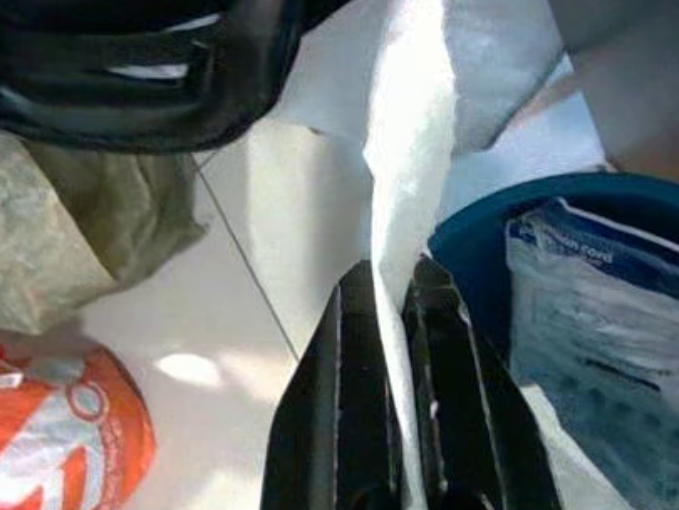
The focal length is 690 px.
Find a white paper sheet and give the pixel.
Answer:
(411, 123)

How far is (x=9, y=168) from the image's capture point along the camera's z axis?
2.070 feet

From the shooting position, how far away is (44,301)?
0.67m

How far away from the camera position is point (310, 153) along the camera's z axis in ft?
3.00

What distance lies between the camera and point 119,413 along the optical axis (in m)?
0.89

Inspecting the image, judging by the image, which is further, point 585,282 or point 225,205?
point 225,205

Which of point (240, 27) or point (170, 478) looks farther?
point (170, 478)

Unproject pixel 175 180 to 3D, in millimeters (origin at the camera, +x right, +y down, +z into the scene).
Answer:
(-230, -105, 945)

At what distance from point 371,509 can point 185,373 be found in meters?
0.91

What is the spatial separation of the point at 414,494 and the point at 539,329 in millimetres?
539

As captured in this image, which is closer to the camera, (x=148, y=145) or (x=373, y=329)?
(x=373, y=329)

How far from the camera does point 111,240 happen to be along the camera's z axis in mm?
695

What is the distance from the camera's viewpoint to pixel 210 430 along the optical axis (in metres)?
0.90

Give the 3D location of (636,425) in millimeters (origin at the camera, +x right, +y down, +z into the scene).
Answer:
(260, 149, 607)

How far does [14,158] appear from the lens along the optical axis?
0.63m

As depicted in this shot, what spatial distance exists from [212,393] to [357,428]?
0.88 meters

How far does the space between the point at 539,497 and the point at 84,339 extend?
3.424 feet

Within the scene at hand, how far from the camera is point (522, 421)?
73 millimetres
